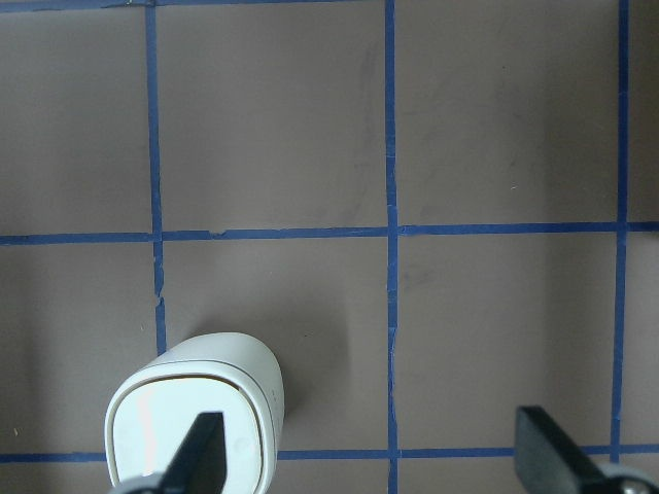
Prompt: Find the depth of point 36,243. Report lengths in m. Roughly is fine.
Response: 0.49 m.

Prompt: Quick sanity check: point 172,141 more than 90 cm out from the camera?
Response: No.

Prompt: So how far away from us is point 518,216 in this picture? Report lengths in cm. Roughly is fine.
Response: 49 cm.

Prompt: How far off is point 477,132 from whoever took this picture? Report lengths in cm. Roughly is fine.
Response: 48 cm.

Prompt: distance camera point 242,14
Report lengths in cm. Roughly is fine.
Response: 47 cm.

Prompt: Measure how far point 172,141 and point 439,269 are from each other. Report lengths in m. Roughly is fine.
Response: 0.30 m.

